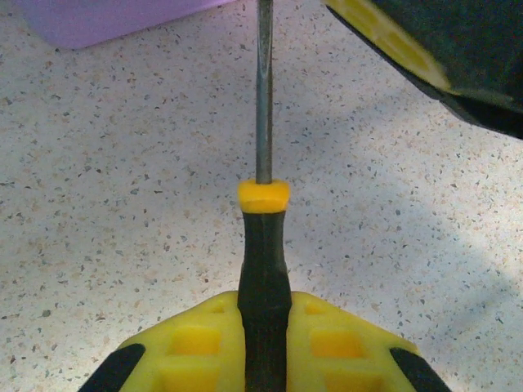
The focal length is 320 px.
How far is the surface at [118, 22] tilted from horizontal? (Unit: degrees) 85
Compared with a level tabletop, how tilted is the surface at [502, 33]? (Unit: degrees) 44
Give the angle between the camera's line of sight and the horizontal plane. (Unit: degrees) 74
